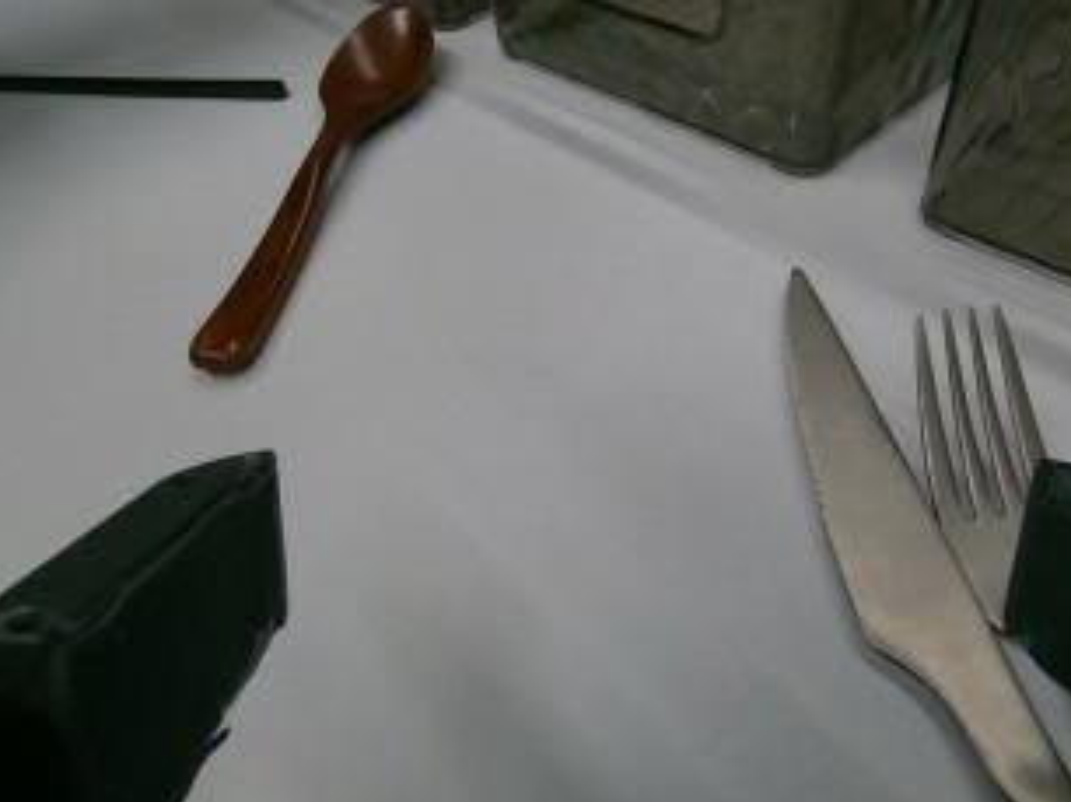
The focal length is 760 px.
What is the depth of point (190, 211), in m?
0.250
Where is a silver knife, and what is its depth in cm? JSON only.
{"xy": [925, 625], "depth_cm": 13.0}
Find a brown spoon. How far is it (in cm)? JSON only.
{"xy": [379, 64], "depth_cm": 26.9}
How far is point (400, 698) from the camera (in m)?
0.136
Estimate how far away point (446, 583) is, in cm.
15.0
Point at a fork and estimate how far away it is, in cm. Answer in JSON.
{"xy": [978, 485], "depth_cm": 14.8}
